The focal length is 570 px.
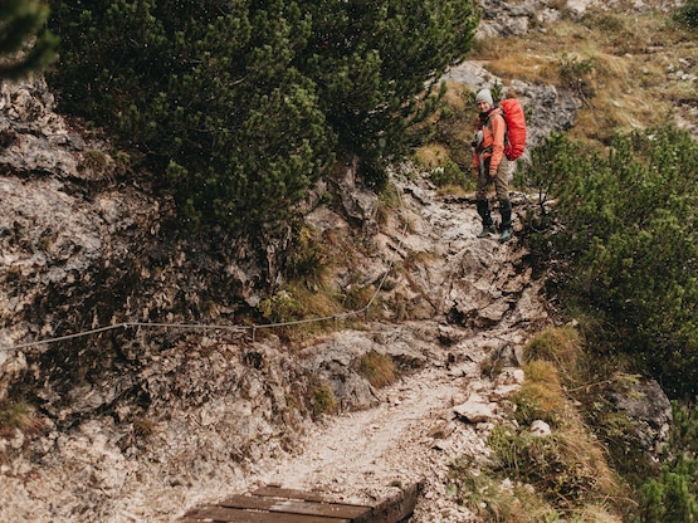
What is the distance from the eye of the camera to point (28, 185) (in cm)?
600

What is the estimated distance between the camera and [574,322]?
9504mm

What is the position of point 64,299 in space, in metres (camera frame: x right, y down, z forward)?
(-2.84, 0.38, 5.72)

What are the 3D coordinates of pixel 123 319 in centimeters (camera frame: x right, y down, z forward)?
(-251, 65, 638)

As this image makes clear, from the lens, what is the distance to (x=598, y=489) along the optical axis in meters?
6.24

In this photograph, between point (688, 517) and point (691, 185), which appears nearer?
point (688, 517)

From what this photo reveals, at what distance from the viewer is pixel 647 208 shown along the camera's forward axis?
944 cm

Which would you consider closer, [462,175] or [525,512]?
[525,512]

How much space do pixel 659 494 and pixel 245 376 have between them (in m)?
4.66

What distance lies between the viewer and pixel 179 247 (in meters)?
7.33

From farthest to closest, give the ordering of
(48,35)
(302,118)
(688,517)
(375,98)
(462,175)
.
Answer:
1. (462,175)
2. (375,98)
3. (302,118)
4. (688,517)
5. (48,35)

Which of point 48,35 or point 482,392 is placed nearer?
point 48,35

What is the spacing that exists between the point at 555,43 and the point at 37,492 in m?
24.7

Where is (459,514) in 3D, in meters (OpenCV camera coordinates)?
(1.11, 2.55, 5.76)

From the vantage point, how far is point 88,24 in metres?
6.61

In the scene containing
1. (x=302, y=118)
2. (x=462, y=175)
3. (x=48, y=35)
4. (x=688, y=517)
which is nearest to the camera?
(x=48, y=35)

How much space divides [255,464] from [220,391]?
952mm

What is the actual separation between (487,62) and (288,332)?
16.3m

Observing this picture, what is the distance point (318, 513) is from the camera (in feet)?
16.7

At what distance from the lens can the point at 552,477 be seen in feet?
20.6

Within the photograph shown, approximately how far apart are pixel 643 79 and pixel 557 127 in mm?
7058

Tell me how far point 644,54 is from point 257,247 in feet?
78.9

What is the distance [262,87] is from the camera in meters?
7.47
